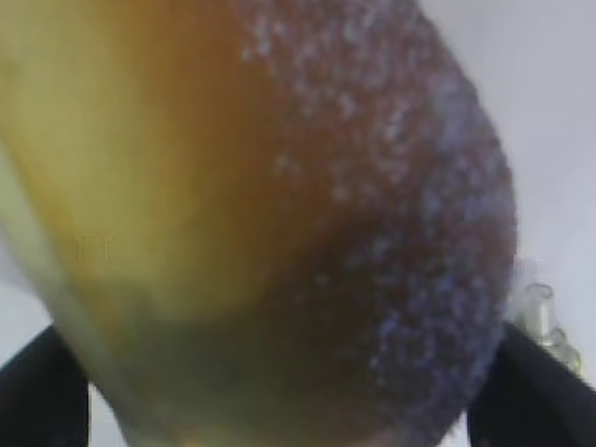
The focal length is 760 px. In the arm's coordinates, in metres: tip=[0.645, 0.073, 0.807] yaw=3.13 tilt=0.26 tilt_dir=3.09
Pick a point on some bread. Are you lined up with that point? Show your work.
Bread: at (214, 126)
Going straight down, the gripper lands at: (280, 375)
Gap right in the image ≈ -0.016 m
Gap up in the image ≈ 0.053 m
Image right, in the arm's axes = (cos(yaw), sin(yaw)) = (cos(3.13), sin(3.13)) = (-1.000, 0.012)
Image up, in the arm's axes = (-sin(yaw), cos(yaw)) = (-0.012, -1.000)
Move = gap right · image right + gap up · image up = -0.016 · (-1.000, 0.012) + 0.053 · (-0.012, -1.000) = (0.015, -0.053) m
New position = tip + move = (0.645, 0.073) + (0.015, -0.053) = (0.660, 0.020) m
Distance to move = √(0.015² + (-0.053)²) = 0.055 m
Lined up (within 0.02 m)? 0.055 ≥ 0.02, so no
